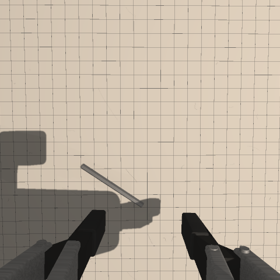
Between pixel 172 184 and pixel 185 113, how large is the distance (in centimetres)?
6.7

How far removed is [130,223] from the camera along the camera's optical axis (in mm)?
222

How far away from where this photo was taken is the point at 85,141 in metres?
0.218

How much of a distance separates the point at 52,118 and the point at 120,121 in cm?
6.3

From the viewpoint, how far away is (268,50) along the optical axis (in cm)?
21.2

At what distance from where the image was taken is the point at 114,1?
0.212m

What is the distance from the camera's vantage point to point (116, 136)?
0.714 feet

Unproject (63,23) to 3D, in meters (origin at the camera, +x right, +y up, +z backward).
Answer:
(-0.070, 0.106, -0.213)

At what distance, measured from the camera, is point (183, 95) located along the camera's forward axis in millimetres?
215

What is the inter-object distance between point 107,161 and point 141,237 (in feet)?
0.262

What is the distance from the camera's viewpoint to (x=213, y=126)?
8.51 inches

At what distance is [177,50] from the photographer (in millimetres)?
213

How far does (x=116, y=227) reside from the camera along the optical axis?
22.2cm

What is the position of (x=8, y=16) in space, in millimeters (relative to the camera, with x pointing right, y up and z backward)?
(-119, 112, -213)

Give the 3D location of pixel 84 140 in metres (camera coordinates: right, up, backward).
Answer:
(-0.052, 0.000, -0.218)

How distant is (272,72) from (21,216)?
271mm

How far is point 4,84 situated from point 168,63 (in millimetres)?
152
